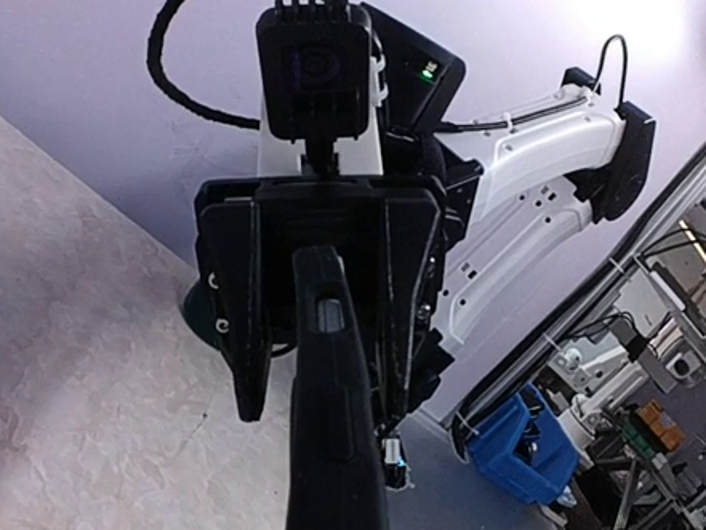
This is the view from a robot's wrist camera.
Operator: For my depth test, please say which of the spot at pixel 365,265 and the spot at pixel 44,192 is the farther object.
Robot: The spot at pixel 44,192.
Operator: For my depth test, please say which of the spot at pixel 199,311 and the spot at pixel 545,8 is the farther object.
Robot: The spot at pixel 545,8.
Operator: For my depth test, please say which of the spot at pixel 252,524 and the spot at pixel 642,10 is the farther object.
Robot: The spot at pixel 642,10.
